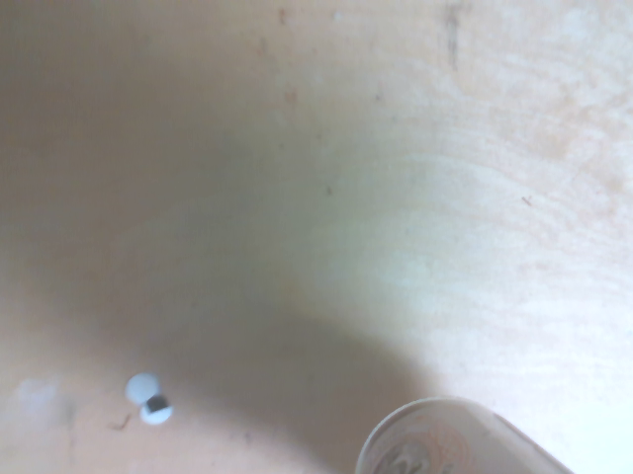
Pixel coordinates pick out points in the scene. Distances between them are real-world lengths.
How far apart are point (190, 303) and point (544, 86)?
0.127 meters

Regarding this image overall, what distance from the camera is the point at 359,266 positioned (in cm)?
18.6

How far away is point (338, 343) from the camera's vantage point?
188 millimetres

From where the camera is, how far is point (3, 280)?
6.97 inches

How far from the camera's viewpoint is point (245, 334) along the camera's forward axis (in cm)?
18.5

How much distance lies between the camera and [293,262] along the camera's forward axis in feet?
0.604

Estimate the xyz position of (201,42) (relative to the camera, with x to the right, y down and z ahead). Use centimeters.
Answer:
(-3.4, -5.5, 17.5)

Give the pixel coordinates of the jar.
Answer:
(465,439)

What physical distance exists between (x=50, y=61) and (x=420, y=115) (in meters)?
0.109

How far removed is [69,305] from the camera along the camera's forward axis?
179 millimetres

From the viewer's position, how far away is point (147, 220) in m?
0.179

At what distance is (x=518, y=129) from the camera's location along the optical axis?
7.35 inches

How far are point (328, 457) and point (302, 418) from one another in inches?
0.62

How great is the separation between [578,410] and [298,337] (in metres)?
0.096

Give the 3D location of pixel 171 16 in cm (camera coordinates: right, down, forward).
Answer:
(-4.2, -6.2, 17.3)
